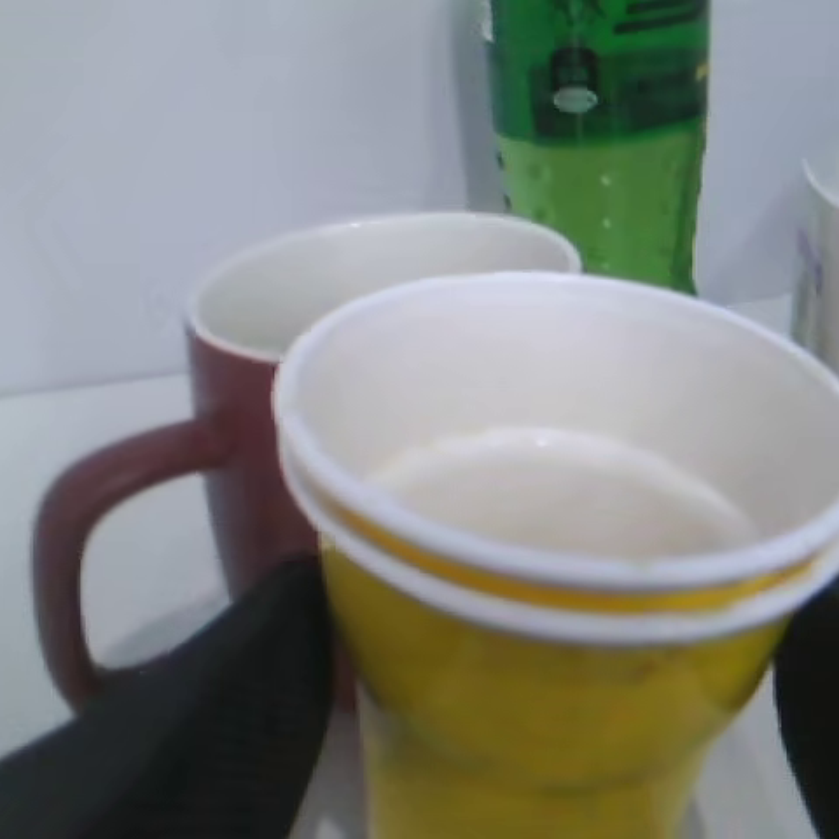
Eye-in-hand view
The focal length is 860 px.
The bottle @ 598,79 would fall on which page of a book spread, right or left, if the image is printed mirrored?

Left.

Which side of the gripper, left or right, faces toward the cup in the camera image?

Left.

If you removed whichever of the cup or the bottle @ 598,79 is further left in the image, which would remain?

The bottle.

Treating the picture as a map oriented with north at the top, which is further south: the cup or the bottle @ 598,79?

The cup.

